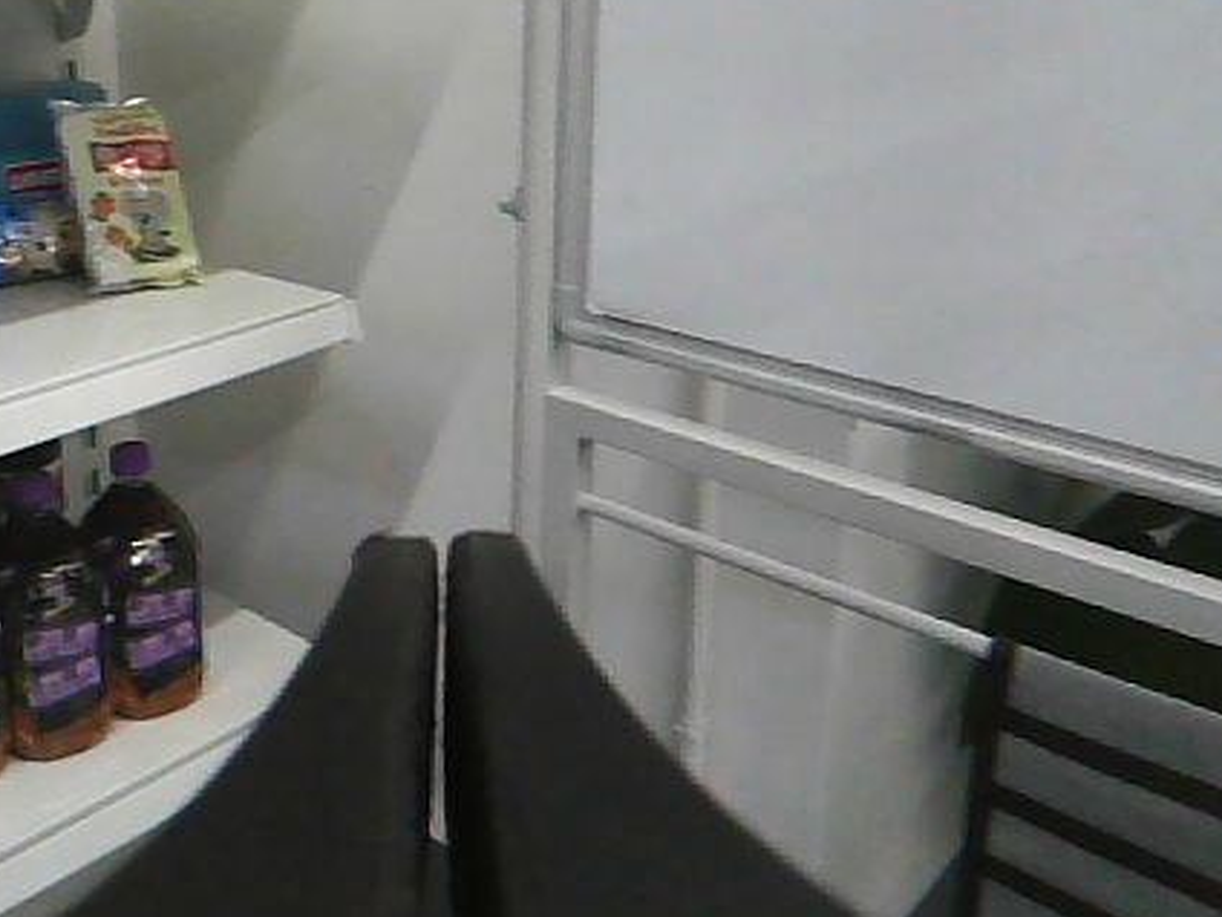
the red-labelled bottle located at (x=139, y=537) real-world length: 211 millimeters.
